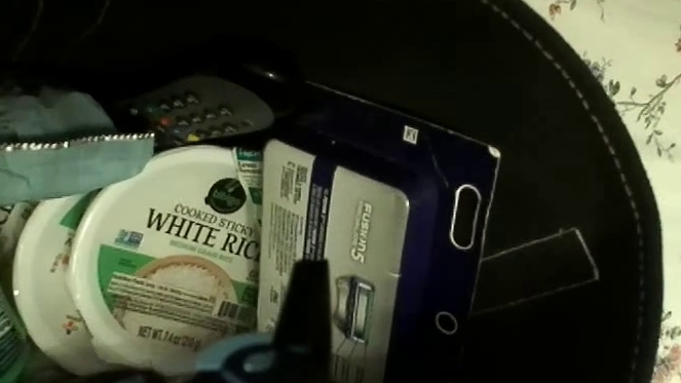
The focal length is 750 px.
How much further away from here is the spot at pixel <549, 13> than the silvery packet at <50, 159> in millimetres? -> Approximately 123 millimetres
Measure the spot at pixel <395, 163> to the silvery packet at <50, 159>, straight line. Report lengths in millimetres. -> Approximately 158 millimetres
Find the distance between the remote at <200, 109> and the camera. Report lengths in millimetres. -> Approximately 372 millimetres
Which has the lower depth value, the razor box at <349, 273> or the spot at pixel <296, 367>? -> The spot at pixel <296, 367>
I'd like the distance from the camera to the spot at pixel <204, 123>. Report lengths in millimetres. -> Approximately 382 millimetres
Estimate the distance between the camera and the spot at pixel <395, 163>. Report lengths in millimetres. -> Approximately 344 millimetres
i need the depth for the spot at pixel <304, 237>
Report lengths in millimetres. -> Approximately 371 millimetres
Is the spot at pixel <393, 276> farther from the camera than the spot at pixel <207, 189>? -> No
